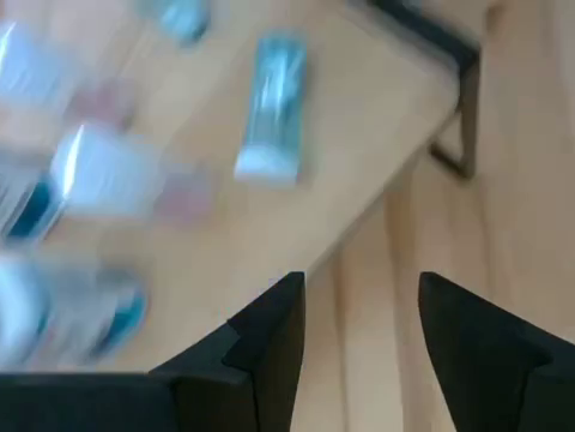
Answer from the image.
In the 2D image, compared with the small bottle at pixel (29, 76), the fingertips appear lower.
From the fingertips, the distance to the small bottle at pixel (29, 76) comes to 178 mm.
